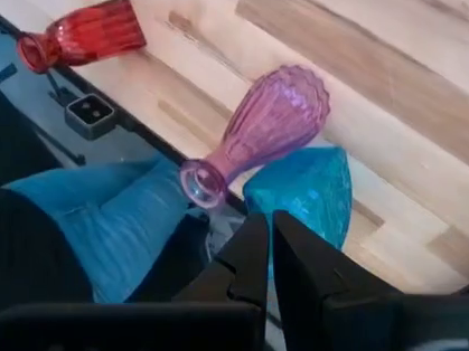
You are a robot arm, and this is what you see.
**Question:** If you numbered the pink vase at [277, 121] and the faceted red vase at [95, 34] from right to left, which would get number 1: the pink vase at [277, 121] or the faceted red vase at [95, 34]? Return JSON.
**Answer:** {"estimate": "the pink vase"}

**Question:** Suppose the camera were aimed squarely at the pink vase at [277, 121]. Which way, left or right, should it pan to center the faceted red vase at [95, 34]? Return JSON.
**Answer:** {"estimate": "left"}

